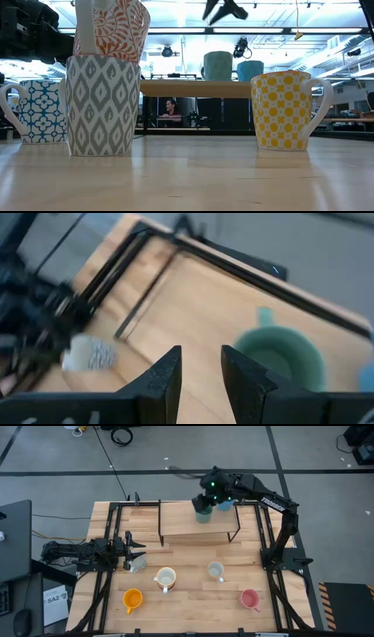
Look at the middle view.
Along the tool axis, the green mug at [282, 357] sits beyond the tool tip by 13.3 cm.
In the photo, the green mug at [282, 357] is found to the right of the gripper.
